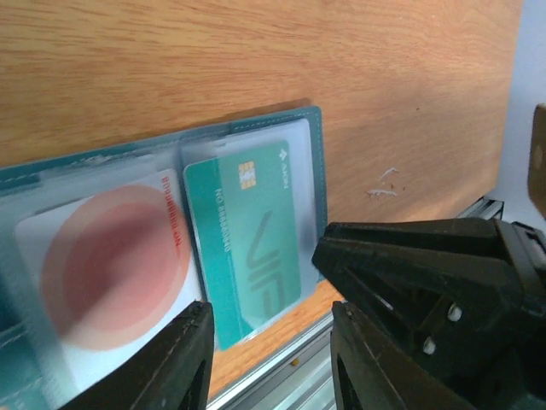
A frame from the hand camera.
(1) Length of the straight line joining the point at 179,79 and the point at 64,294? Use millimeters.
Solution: I'd say 84mm.
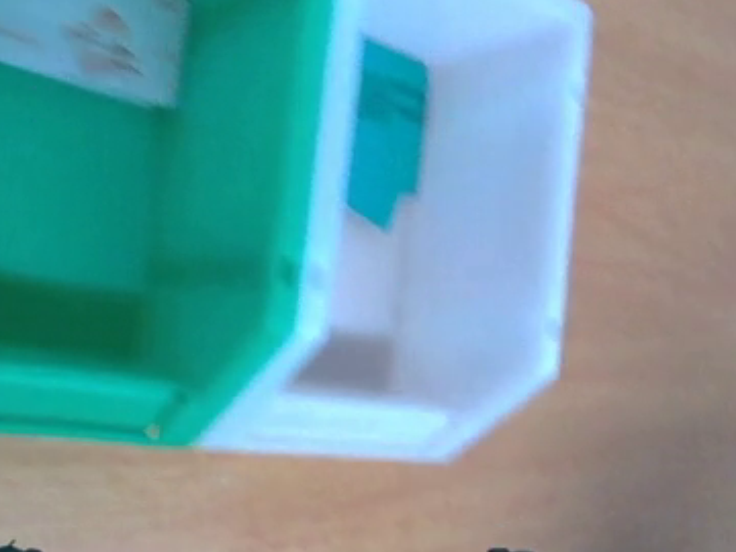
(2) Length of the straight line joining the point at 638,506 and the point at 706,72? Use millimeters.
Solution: I'd say 271mm.
